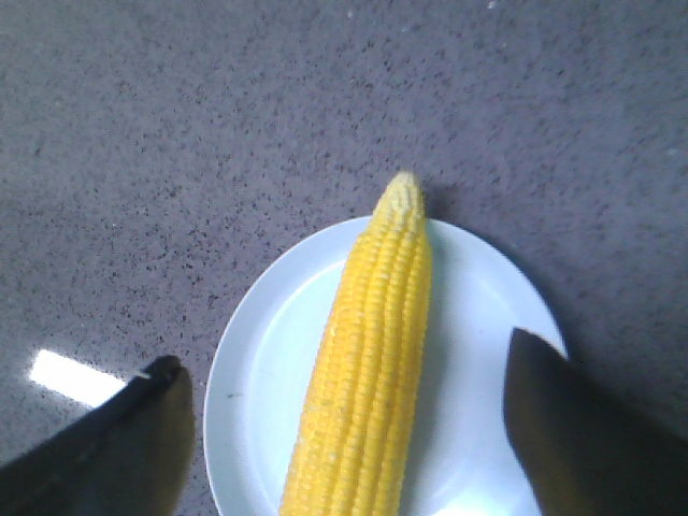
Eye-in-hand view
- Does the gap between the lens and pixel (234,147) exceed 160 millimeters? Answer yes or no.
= Yes
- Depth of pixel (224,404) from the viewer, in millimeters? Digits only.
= 285
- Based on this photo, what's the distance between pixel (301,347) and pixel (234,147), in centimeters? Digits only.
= 15.5
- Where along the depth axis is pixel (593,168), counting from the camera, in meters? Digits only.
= 0.255
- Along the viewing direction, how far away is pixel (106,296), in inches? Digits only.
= 14.7
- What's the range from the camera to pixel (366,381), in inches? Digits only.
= 8.6
